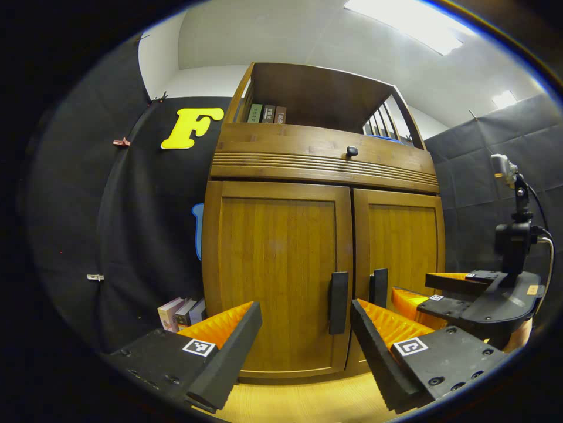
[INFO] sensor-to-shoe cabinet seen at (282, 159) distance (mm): 349
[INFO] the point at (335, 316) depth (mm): 267
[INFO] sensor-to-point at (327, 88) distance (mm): 597
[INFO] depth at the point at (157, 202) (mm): 680
